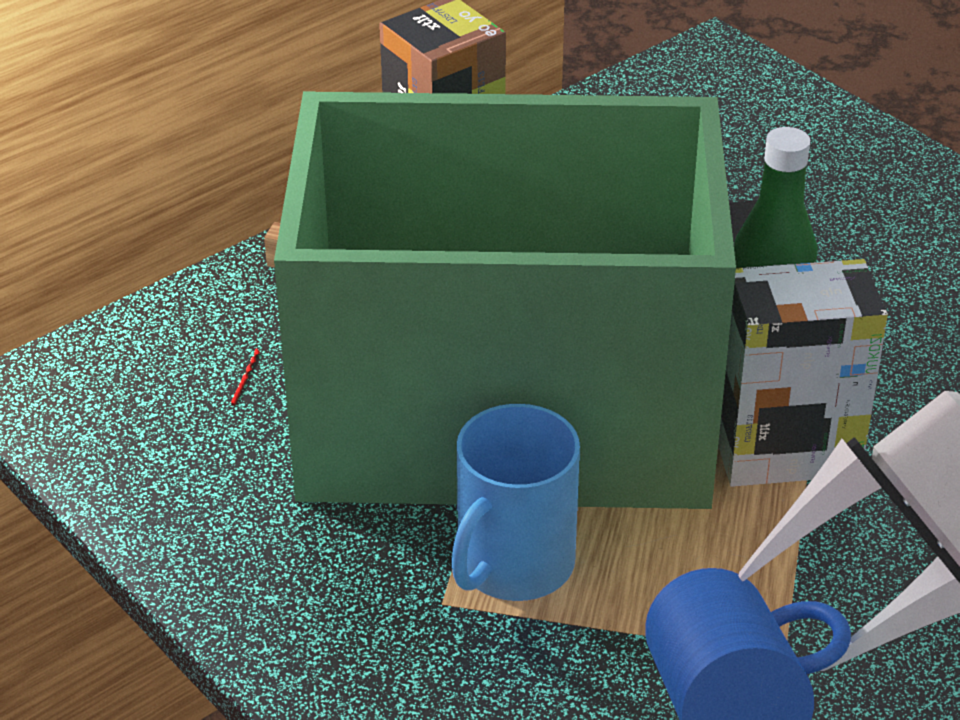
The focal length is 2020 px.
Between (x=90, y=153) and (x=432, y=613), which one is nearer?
(x=432, y=613)

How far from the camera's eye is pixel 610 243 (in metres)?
1.533

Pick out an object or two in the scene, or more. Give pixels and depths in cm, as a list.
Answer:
- box (798, 368): 140.0 cm

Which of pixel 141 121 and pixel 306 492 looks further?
pixel 141 121

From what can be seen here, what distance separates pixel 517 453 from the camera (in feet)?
4.600

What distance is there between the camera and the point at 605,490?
4.732 feet

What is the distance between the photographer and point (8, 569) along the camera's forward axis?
80.70 inches

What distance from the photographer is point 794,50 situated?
351.5cm

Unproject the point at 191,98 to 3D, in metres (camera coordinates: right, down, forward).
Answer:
(-0.270, -0.245, 1.889)

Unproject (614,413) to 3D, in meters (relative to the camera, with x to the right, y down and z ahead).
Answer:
(0.093, 0.037, 1.394)

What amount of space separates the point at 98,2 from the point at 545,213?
1.631 ft

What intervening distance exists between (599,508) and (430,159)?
0.284m

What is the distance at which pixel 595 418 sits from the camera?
1397 millimetres

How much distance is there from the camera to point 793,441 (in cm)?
144.5

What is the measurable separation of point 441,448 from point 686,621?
1.085ft

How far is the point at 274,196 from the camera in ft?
6.652

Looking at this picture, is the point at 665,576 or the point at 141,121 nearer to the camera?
the point at 665,576

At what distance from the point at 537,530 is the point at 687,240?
301 mm
